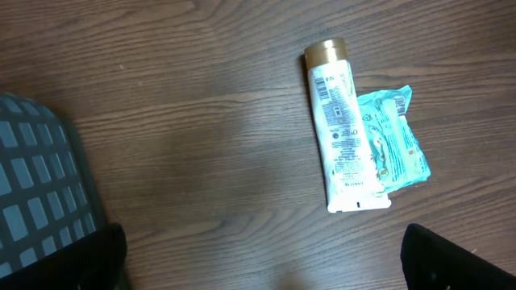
Say whether the gold cap at (x=325, y=51) is left of the gripper.
no
Estimate the left/right move needed to align the gripper with the teal packet at (x=398, y=156).
right: 6.7 inches
Forward distance along the gripper's pointing direction, fingertips to the gold cap at (x=325, y=51)?
9.4 inches
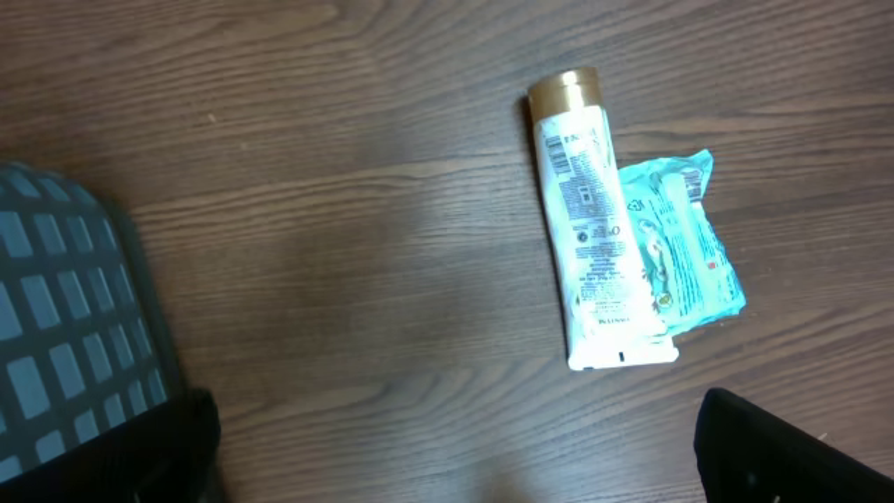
Say whether the gold cap at (x=563, y=92) is left of the gripper.
no
Estimate the left/right move needed to align the gripper with the teal packet at (x=696, y=288).
right: 6.9 inches
Forward distance along the gripper's pointing direction, fingertips to the gold cap at (x=563, y=92)?
9.4 inches
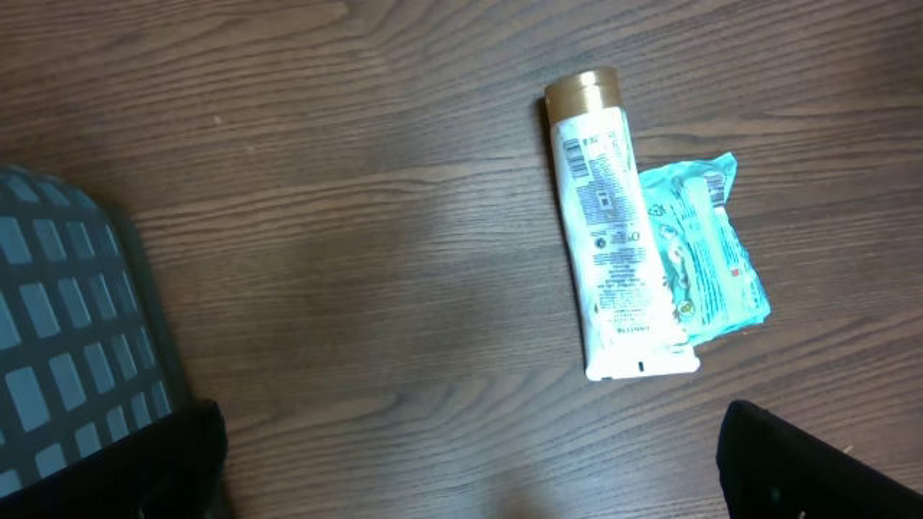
Say whether the teal packet at (x=713, y=280) is left of the gripper.
no
Estimate the left/right move needed to align the gripper with the gold cap at (x=584, y=92).
right: 3.0 inches
Forward distance along the gripper's pointing direction, fingertips to the gold cap at (x=584, y=92)?
9.4 inches
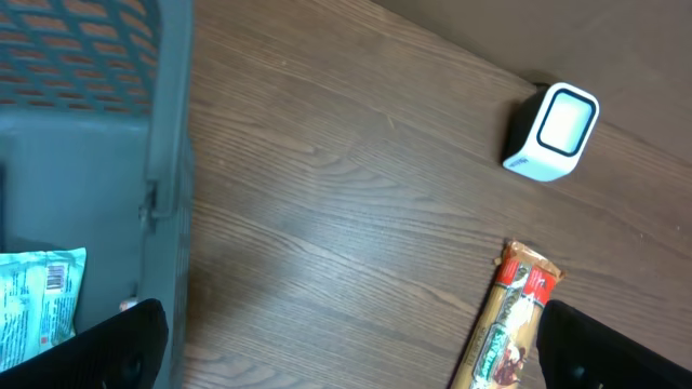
Say whether the pale green plastic packet at (x=39, y=273) is left of the gripper.
yes
Forward distance along the gripper's pointing direction, fingertips to the pale green plastic packet at (x=39, y=273)?
7.9 inches
